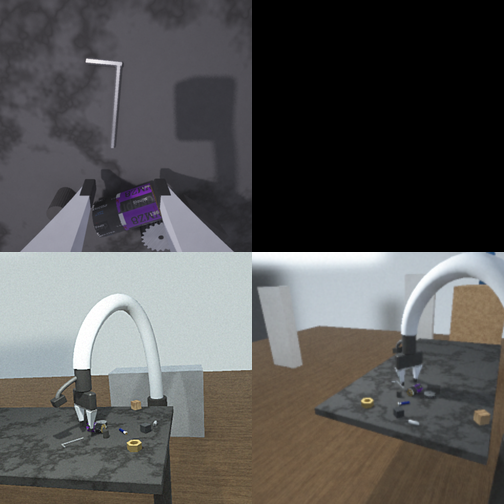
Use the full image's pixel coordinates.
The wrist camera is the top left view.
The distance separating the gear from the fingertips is 9.1 cm.
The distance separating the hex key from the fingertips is 7.8 cm.
